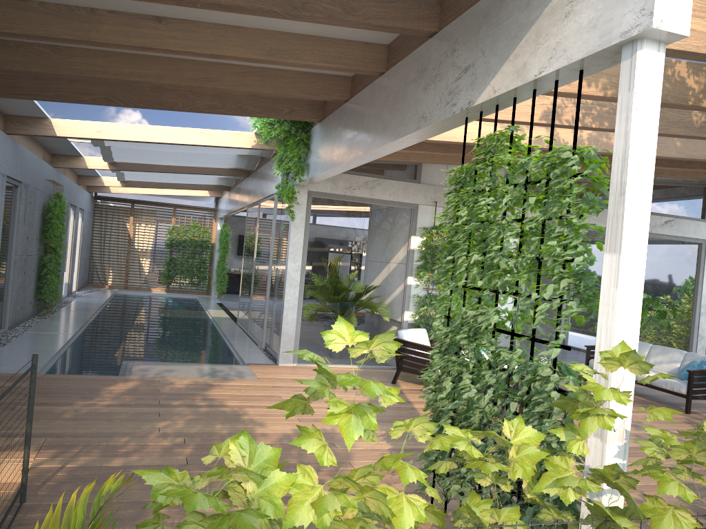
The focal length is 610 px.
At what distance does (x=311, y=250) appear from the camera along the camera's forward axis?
9.28m

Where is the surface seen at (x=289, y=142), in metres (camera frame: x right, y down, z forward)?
(-0.87, -1.68, 8.45)

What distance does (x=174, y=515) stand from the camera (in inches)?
148

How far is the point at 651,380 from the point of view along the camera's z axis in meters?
2.11

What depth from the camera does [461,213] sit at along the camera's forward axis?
3877 mm

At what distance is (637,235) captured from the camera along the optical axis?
261cm

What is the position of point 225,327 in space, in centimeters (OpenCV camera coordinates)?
(-277, 137, 1325)

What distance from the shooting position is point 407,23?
4495 mm

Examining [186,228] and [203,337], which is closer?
[203,337]

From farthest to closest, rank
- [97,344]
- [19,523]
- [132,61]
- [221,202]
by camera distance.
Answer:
[221,202] > [97,344] > [132,61] > [19,523]

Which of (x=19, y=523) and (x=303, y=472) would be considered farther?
(x=19, y=523)

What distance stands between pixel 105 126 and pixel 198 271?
41.2 ft

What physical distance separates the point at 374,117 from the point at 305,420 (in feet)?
10.1

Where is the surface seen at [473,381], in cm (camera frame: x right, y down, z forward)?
(75, 73, 381)

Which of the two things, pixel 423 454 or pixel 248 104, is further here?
pixel 248 104

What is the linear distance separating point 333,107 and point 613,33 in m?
4.96

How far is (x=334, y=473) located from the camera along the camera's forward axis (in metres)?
4.74

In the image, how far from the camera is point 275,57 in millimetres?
5334

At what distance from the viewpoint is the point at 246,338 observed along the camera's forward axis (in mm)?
11861

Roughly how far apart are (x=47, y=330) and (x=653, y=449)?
34.8ft

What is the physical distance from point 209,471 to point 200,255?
816 inches

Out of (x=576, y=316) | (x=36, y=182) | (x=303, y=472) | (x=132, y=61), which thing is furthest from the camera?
(x=36, y=182)

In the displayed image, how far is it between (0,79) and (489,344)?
618 cm
